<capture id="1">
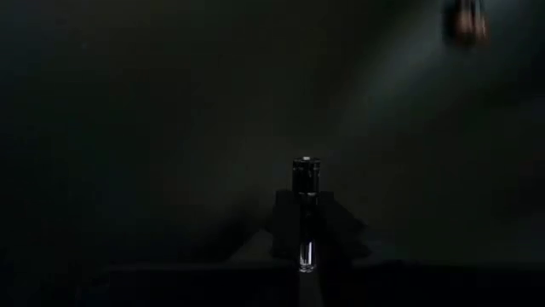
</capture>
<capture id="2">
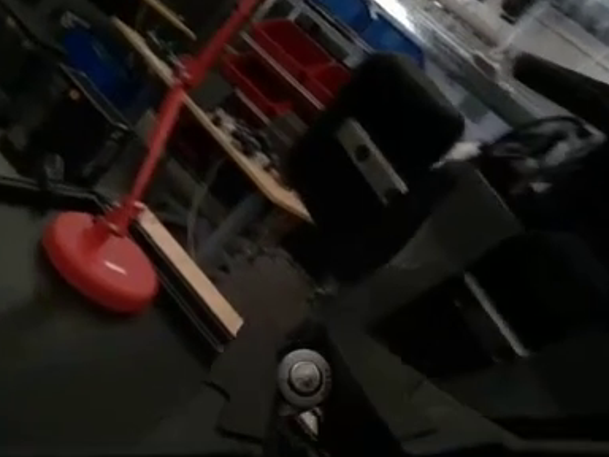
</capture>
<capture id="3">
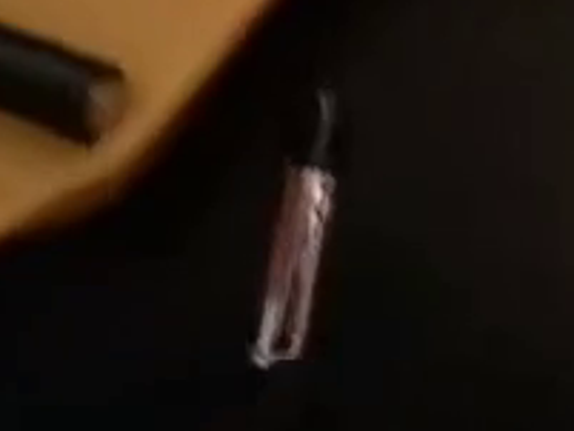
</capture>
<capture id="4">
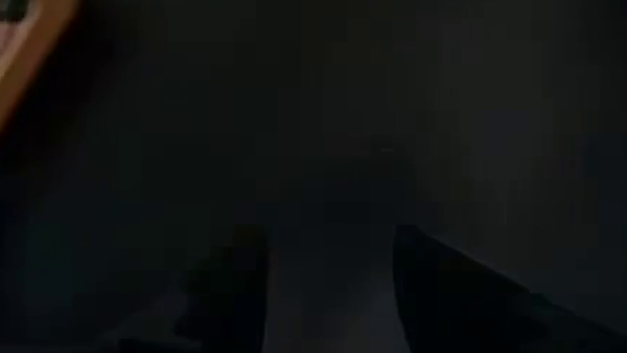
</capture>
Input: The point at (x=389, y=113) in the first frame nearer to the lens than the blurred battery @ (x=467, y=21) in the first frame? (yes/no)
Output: Yes.
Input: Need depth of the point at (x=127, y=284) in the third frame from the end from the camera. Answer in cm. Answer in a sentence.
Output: The point at (x=127, y=284) in the third frame from the end sits 56.0 cm from the camera.
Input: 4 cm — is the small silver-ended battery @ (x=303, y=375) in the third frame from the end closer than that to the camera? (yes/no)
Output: No.
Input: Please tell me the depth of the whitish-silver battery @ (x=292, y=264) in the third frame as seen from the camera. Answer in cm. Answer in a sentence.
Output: The distance between the camera and the whitish-silver battery @ (x=292, y=264) in the third frame comes out to 15.3 cm.
